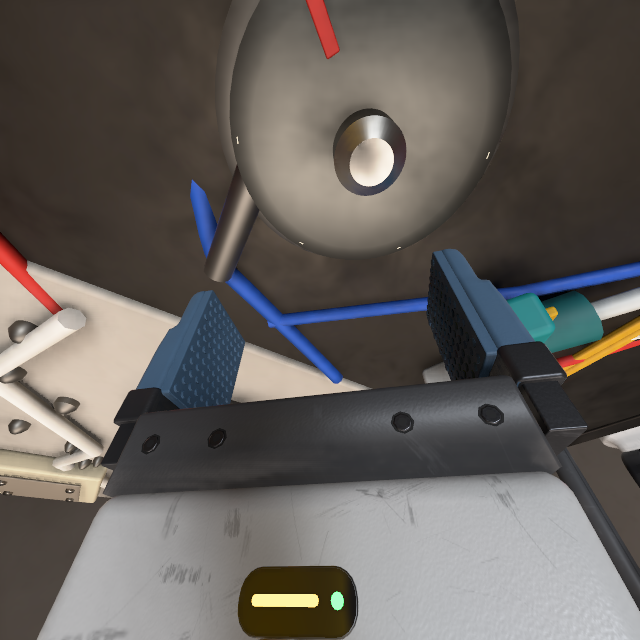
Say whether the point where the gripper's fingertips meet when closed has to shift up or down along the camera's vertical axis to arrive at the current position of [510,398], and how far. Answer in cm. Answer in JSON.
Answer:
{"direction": "down", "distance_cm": 2.4}

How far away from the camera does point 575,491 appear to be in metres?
0.694

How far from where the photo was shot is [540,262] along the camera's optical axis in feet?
0.969

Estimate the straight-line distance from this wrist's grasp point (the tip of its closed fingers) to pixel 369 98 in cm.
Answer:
13.3

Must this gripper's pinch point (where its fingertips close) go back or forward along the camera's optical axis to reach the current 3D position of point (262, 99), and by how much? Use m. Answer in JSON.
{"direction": "forward", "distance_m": 0.035}

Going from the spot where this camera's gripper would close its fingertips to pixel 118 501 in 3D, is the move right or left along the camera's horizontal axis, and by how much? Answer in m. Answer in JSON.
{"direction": "left", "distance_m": 0.046}

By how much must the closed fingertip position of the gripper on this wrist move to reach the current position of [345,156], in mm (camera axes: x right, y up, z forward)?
(13, 89, 33)

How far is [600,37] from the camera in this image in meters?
0.175

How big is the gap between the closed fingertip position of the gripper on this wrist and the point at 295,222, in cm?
11.7

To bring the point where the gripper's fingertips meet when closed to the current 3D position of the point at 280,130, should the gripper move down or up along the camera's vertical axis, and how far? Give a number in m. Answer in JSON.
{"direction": "up", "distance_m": 0.114}

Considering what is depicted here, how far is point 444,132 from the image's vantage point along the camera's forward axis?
17.9 centimetres

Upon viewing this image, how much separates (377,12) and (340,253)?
143 millimetres

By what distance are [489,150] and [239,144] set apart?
17.0 cm

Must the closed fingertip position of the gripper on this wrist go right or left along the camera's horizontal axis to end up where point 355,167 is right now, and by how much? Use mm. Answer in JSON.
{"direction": "right", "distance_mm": 19}

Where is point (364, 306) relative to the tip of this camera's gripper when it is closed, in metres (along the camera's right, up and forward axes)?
(0.051, 0.008, 0.201)

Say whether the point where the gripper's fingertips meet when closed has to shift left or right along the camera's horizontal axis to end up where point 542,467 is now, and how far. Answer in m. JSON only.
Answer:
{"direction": "right", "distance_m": 0.037}

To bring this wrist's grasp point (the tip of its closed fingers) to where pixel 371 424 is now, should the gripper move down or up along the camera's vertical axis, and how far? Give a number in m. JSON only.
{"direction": "down", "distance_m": 0.031}

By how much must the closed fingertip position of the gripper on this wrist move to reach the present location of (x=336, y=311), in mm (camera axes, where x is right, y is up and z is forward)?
(18, 2, 204)

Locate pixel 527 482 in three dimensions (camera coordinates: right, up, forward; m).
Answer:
(0.036, -0.028, 0.048)

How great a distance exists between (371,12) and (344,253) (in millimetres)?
143
